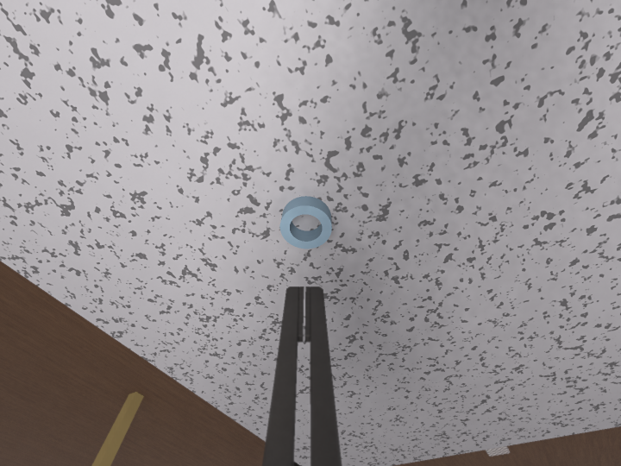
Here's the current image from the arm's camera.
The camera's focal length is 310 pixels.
Tell me how far into the scene point (x=441, y=388) sits, measured from the camera.
About 19 inches from the camera.

How far are point (x=358, y=43) and point (x=463, y=365) from each other?
Roughly 18 inches in a straight line.

Give the depth of point (x=548, y=406) relative to the camera.
Roughly 20 inches from the viewpoint.

Is point (x=488, y=185) or point (x=463, y=365) the nearer one?
Point (x=488, y=185), by the look of it.

what is distance between point (x=441, y=388) and point (x=548, y=406)
It's about 7 inches.

I need to know which is nearer the camera, point (x=587, y=154) or point (x=358, y=43).
The nearer one is point (x=358, y=43).

